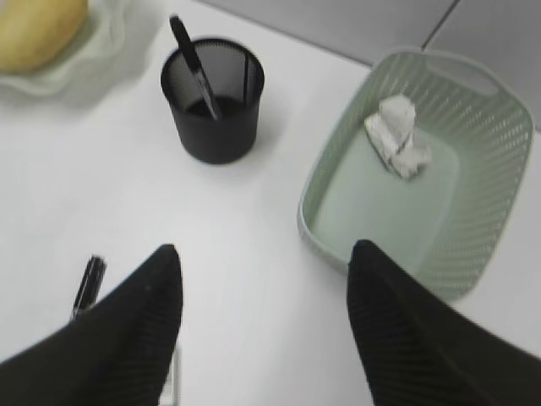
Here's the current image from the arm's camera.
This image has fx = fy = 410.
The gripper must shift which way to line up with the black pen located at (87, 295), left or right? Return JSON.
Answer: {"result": "left"}
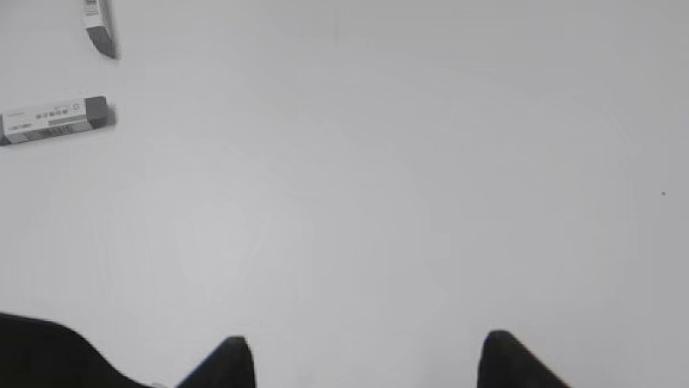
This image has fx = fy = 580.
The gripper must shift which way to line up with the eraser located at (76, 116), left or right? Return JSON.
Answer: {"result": "left"}
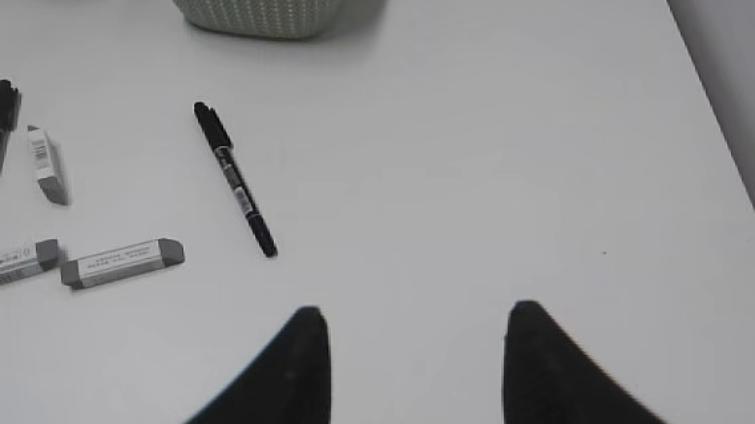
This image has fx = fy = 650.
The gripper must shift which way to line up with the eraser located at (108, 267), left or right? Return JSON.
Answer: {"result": "left"}
